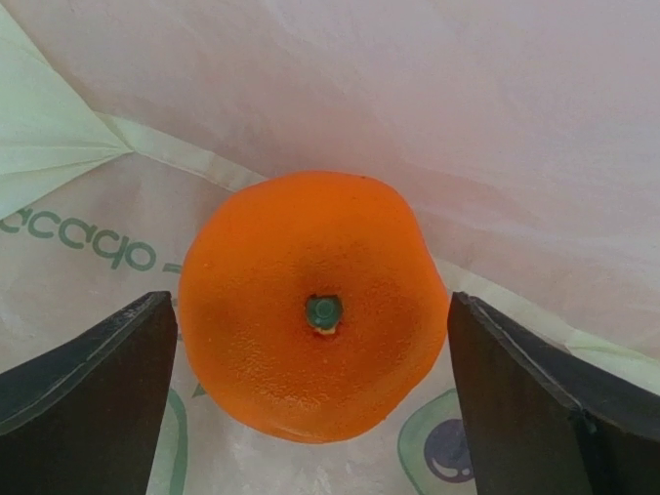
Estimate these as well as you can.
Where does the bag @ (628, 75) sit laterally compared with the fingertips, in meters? 0.107 meters to the right
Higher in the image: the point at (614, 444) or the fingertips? the fingertips
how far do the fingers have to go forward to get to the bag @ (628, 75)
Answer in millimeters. 97 millimeters
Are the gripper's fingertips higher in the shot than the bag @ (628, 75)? no
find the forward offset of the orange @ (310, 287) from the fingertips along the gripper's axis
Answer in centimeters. 0.6 centimeters
